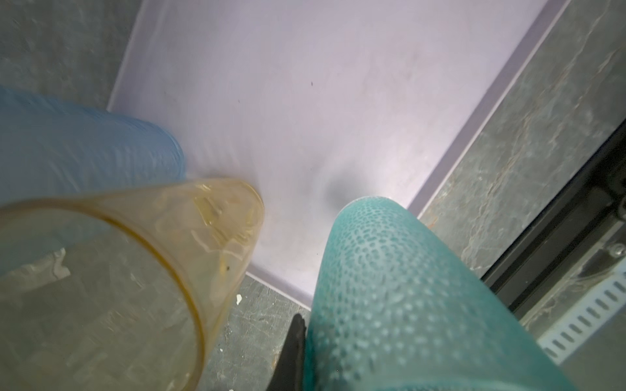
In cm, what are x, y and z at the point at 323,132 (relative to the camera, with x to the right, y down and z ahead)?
(1.1, -5.4, 19.0)

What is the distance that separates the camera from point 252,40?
17.7 cm

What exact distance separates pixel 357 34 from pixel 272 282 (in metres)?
0.219

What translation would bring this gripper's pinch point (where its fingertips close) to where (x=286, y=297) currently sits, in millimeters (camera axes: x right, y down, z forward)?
(-25, 45, 133)

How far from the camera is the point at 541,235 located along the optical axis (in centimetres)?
20.7

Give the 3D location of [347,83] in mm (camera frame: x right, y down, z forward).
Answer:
(30, -89, 182)

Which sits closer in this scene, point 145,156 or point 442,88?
point 145,156

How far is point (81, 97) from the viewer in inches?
7.54

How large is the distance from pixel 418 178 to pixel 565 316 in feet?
0.682

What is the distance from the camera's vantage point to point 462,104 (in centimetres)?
18.3

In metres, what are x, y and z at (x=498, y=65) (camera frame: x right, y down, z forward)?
(0.151, -0.100, 0.176)

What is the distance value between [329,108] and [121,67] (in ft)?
0.586

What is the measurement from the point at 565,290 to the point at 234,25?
381 mm

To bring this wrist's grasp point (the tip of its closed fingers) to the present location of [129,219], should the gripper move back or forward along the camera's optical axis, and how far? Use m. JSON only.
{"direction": "back", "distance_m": 0.023}

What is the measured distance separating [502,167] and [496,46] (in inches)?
3.65

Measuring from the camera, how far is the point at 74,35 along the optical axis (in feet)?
0.597

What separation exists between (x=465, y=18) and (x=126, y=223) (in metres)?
0.246

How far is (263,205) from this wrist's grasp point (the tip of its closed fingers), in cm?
12.7

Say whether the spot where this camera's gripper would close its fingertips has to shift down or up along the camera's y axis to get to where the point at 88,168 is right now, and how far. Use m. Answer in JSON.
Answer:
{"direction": "up", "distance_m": 0.065}

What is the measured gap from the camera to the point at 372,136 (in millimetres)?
190

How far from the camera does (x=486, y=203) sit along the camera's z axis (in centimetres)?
20.3

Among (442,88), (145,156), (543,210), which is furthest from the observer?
(543,210)

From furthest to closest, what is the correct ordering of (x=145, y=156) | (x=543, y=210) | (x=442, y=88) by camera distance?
1. (x=543, y=210)
2. (x=442, y=88)
3. (x=145, y=156)

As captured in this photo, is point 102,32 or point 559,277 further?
point 559,277

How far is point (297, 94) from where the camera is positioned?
184 millimetres

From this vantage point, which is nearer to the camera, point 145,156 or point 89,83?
point 145,156

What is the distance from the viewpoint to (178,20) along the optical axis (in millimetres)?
176
